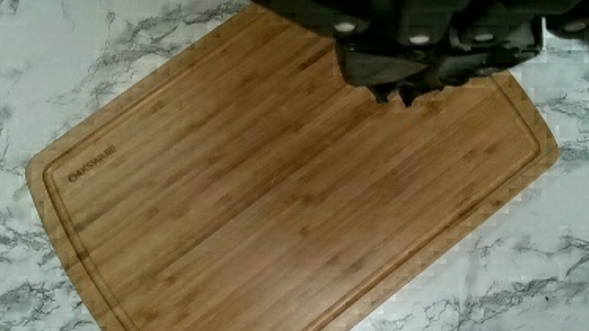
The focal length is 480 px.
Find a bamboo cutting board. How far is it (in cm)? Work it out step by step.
Position in the image: (283, 204)
Edge pixels: (192, 45), (380, 303)
Span in pixels = √((380 - 192)² + (303 - 45)²) = 319 px
True span ≈ 29.2 cm
Depth = focal length × true span / span in pixels = 480 × 29.2 / 319 = 43.9 cm
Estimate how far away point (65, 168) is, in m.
0.442
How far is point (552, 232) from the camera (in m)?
0.429
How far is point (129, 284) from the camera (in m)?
0.417
